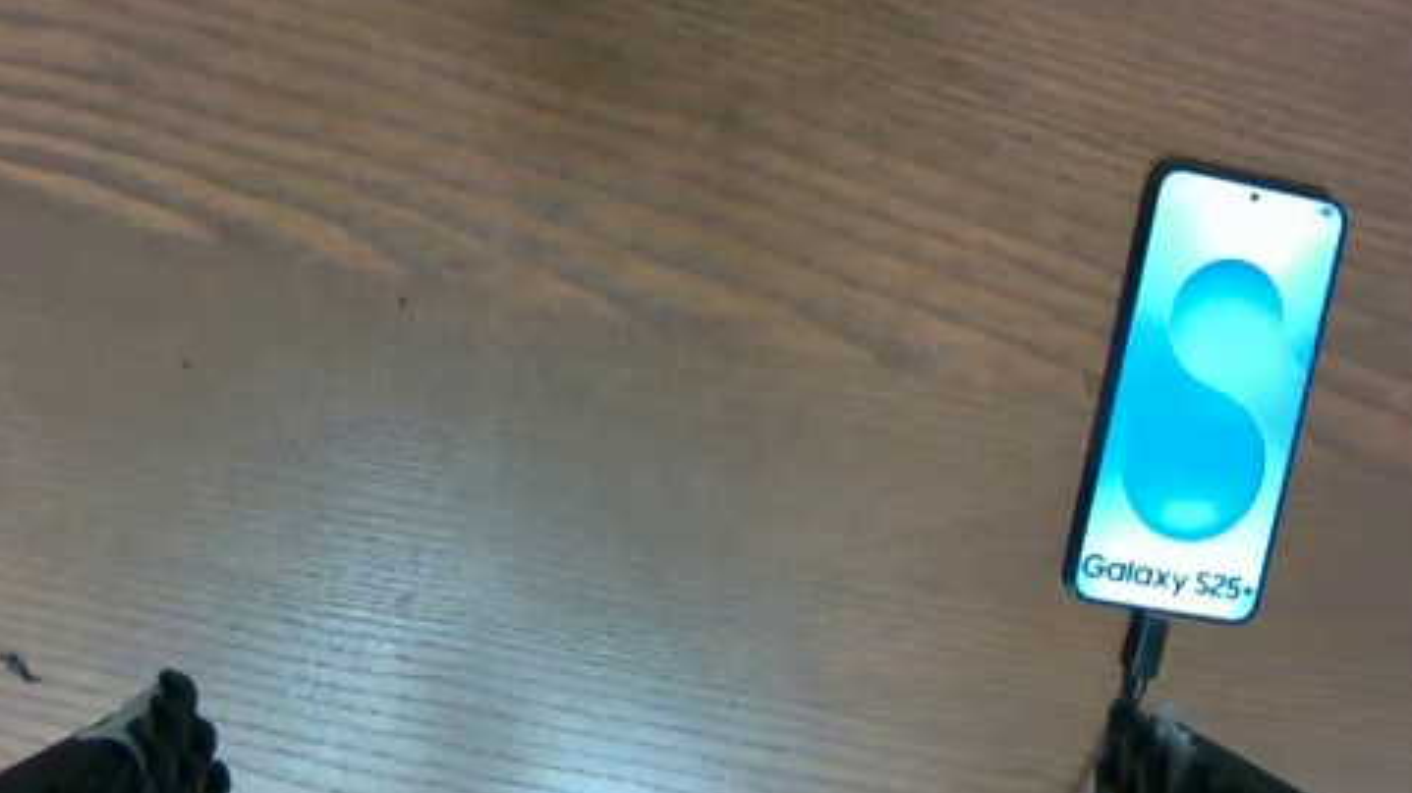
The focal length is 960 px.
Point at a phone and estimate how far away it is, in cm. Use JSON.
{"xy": [1227, 293], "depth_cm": 33.7}
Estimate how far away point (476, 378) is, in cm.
31.7
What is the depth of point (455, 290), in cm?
31.3
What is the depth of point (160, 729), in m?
0.092
